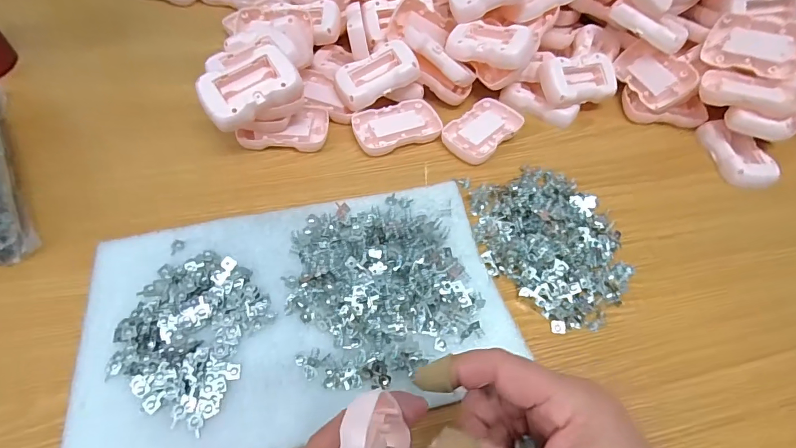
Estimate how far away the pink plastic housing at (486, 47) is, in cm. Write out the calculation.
Edges: (447, 39), (537, 50)
Physical span ≈ 9.7 cm
Span in pixels = √((537 - 447)² + (50 - 39)²) = 91 px
Focal length ≈ 420 px
Depth = focal length × physical span / span in pixels = 420 × 9.7 / 91 = 44.8 cm
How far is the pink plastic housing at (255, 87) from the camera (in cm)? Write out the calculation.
Edges: (203, 108), (292, 64)
Physical span ≈ 8.9 cm
Span in pixels = √((292 - 203)² + (108 - 64)²) = 99 px
Depth = focal length × physical span / span in pixels = 420 × 8.9 / 99 = 37.8 cm
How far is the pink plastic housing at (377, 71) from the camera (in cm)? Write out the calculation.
Edges: (339, 95), (415, 55)
Physical span ≈ 8.9 cm
Span in pixels = √((415 - 339)² + (95 - 55)²) = 86 px
Depth = focal length × physical span / span in pixels = 420 × 8.9 / 86 = 43.5 cm
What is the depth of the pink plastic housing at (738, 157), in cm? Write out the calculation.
Edges: (703, 123), (766, 187)
Physical span ≈ 9.4 cm
Span in pixels = √((766 - 703)² + (187 - 123)²) = 90 px
Depth = focal length × physical span / span in pixels = 420 × 9.4 / 90 = 43.9 cm
